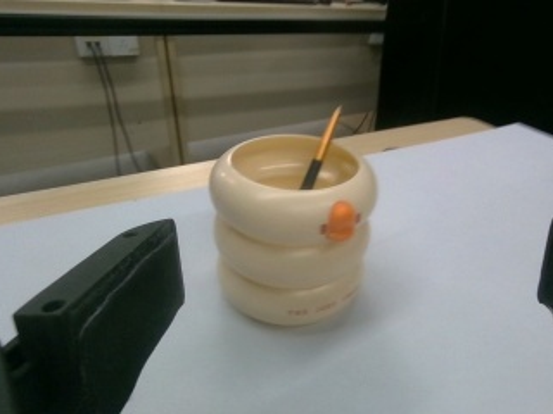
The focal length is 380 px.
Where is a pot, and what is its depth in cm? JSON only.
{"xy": [292, 230], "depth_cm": 19.6}
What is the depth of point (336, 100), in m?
1.823
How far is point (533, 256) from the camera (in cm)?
32.7
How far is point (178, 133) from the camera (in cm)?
144.4
